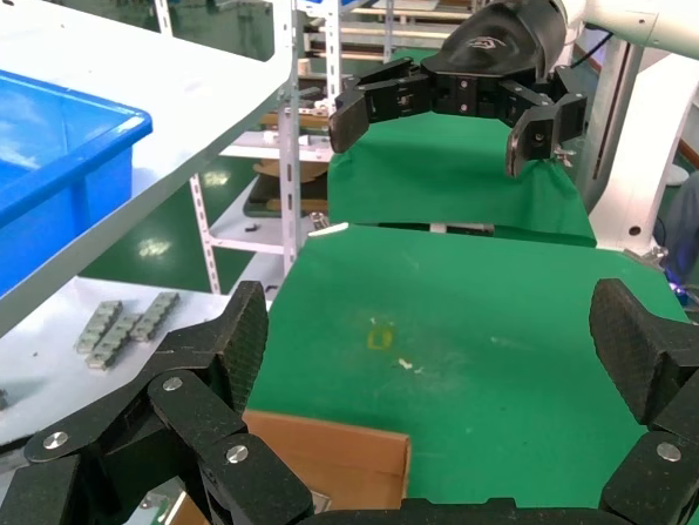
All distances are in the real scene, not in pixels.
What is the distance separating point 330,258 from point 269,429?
0.356m

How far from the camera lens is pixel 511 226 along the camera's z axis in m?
1.358

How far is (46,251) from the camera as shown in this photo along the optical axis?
33.0 centimetres

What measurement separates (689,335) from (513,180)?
126.1 cm

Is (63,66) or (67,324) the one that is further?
(67,324)

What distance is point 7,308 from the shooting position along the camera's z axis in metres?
0.296

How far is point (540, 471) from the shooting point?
50.5 centimetres

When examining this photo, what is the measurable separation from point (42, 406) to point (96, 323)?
0.157m

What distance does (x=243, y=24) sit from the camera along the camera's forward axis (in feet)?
16.440

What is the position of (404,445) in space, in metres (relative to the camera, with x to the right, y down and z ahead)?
(0.053, 0.175, 0.484)

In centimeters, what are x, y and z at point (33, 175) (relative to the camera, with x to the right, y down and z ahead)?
(-18.2, -5.0, 30.9)

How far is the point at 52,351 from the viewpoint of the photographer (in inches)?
32.77

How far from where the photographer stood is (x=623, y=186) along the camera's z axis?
5.738 ft

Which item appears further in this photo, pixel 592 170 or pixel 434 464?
pixel 592 170

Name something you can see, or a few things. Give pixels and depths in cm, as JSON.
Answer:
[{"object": "cardboard box", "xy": [326, 462], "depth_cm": 51.9}]

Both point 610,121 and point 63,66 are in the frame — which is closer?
point 63,66

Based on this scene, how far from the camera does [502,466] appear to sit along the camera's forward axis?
0.512 m

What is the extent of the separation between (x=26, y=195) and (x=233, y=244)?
1.460 meters
